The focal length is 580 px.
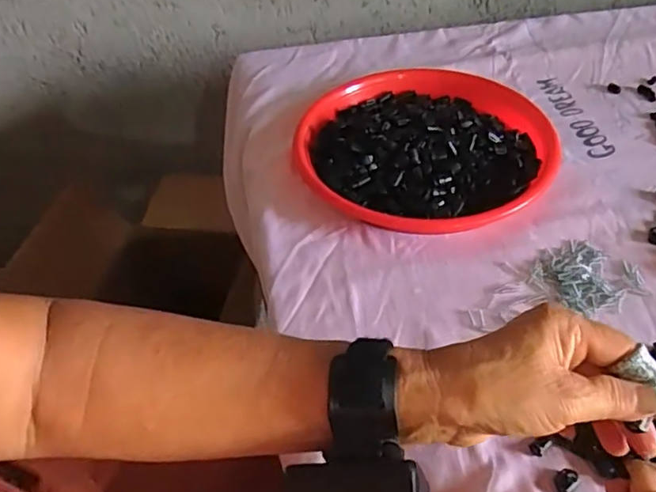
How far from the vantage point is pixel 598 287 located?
44.6 centimetres

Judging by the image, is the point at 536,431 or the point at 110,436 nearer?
the point at 536,431

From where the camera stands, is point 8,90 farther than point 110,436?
Yes

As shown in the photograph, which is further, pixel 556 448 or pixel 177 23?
pixel 177 23

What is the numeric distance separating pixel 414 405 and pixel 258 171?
36.1 cm

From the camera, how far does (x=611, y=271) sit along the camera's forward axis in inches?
17.97

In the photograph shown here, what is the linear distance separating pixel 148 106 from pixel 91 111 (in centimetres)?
8.6

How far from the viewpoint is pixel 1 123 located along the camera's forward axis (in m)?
0.971

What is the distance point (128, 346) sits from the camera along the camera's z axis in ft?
1.049

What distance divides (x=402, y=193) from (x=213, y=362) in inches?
10.15

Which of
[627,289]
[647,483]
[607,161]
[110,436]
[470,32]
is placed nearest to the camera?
[647,483]

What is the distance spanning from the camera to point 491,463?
14.20 inches

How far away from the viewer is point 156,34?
2.981ft

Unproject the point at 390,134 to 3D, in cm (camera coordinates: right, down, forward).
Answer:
(6.1, -10.8, 55.5)

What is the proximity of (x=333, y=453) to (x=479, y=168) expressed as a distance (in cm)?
32.5

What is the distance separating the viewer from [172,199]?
0.981m

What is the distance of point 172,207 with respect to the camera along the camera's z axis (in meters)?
0.972

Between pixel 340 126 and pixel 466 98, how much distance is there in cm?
15.7

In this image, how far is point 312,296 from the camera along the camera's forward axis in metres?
0.472

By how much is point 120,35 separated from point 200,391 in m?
0.746

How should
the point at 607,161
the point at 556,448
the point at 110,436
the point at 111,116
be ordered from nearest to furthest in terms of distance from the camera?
the point at 110,436 → the point at 556,448 → the point at 607,161 → the point at 111,116

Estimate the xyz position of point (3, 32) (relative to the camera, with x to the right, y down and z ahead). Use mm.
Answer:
(-451, -300, 874)

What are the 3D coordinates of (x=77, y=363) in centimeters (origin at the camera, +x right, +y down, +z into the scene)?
(-12.8, 6.1, 31.7)
